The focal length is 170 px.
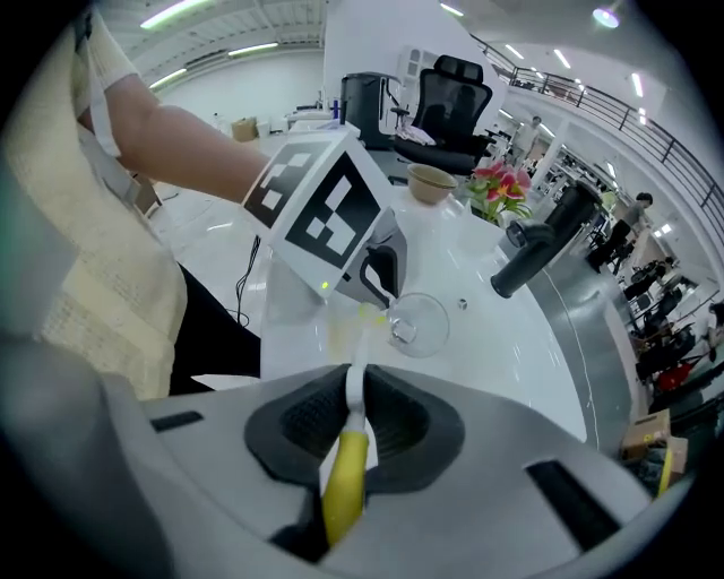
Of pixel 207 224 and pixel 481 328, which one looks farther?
pixel 207 224

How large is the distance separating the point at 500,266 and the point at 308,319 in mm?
326

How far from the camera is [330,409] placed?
0.079 m

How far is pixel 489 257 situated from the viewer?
26.7cm

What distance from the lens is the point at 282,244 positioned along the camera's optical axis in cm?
7.3

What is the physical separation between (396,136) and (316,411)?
1.313 meters

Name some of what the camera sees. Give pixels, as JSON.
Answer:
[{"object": "brush", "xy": [343, 469]}]

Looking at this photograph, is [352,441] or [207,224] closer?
[352,441]

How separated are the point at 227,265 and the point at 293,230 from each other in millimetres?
1490

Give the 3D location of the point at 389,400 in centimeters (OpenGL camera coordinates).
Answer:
(1.4, -6.1, -7.7)

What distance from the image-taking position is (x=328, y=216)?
3.27 inches

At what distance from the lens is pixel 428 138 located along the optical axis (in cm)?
95.4

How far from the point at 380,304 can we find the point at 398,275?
0.142ft

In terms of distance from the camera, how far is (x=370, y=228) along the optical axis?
114 mm

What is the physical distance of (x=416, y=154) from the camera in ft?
2.783

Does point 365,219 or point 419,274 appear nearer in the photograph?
point 365,219

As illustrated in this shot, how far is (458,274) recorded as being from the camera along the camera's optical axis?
26.1 cm

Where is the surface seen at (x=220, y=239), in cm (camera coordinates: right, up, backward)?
(-132.4, 41.3, -128.7)
